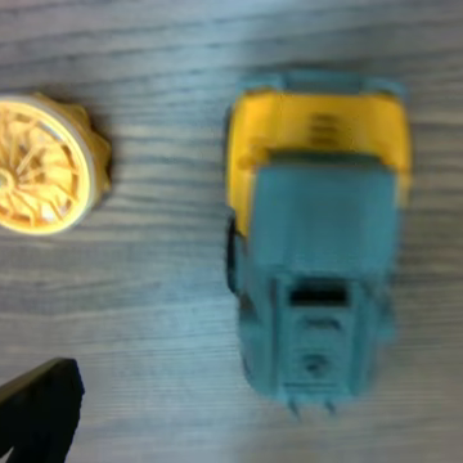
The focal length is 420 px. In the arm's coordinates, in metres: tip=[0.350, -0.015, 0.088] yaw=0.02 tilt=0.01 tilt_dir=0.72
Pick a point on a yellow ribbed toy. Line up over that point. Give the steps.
Yellow ribbed toy: at (28, 149)
Spot straight below the gripper: (272, 313)
Gap right in the image ≈ -0.087 m
Gap up in the image ≈ 0.036 m
Image right, in the arm's axes = (cos(yaw), sin(yaw)) = (cos(0.02), sin(0.02)) = (1.000, 0.020)
Image up, in the arm's axes = (-sin(yaw), cos(yaw)) = (-0.020, 1.000)
Move = gap right × image right + gap up × image up = -0.087 × (1.000, 0.020) + 0.036 × (-0.020, 1.000) = (-0.088, 0.034) m
Goal = tip + move = (0.350, -0.015) + (-0.088, 0.034) = (0.262, 0.019) m
Distance to move = √((-0.088)² + 0.034²) = 0.094 m
Lined up before moving (within 0.02 m)? 0.094 ≥ 0.02, so no
